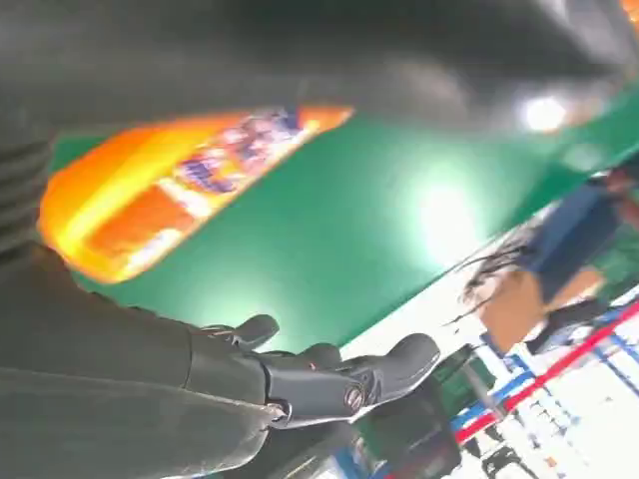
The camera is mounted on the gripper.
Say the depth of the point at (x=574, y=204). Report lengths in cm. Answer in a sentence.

The camera is separated from the point at (x=574, y=204) by 81.9 cm.

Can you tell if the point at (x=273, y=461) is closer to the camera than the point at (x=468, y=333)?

Yes.

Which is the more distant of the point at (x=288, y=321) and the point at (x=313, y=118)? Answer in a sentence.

Of the point at (x=288, y=321) and the point at (x=313, y=118), the more distant from the viewpoint is the point at (x=288, y=321).

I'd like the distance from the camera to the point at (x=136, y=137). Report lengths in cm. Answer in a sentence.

The camera sees the point at (x=136, y=137) at a depth of 26.0 cm.

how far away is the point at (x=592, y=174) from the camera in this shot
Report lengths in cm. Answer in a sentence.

The picture puts the point at (x=592, y=174) at a depth of 76.4 cm.

